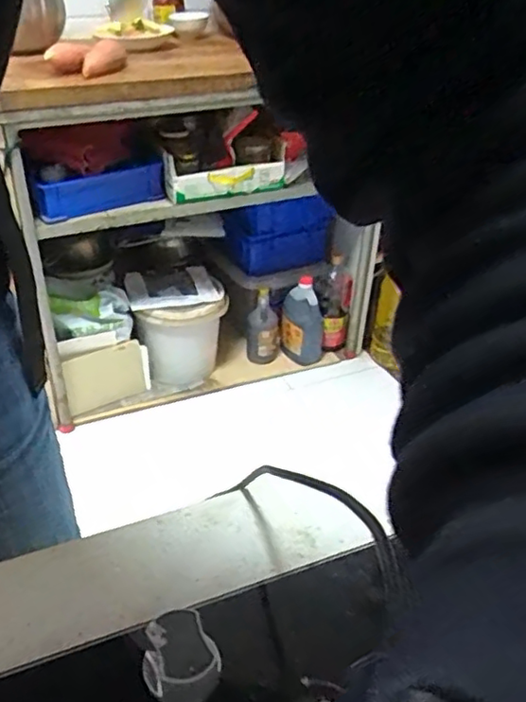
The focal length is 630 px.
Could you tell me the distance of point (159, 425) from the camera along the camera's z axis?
6.715ft

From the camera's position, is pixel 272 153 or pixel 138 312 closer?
pixel 272 153

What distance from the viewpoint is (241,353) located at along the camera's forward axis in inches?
70.18

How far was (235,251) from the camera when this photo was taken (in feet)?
5.76

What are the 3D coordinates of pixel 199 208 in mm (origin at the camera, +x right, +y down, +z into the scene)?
(-147, -326, 1447)

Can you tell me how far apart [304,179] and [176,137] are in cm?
30.4

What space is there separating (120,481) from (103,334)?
0.69 m

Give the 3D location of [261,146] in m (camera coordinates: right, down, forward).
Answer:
(-0.004, -0.467, 1.458)

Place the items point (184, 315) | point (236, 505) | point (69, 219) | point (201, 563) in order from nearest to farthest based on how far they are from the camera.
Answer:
1. point (201, 563)
2. point (236, 505)
3. point (69, 219)
4. point (184, 315)

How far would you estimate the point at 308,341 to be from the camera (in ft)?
5.87

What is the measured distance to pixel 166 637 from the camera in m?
0.29

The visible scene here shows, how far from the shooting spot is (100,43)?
48.81 inches

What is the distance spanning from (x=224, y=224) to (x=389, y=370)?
607 millimetres

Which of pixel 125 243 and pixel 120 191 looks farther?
pixel 125 243

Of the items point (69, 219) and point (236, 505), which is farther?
point (69, 219)

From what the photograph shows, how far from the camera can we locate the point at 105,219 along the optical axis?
1.36 metres

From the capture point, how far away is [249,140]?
4.819ft

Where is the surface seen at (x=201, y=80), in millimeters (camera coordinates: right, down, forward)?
(-115, -499, 1173)

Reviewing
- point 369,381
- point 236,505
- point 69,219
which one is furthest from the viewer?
point 369,381

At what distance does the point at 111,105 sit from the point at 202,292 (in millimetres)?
580

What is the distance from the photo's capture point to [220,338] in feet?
5.92

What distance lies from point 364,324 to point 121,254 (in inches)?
28.04

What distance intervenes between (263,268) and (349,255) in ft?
0.79
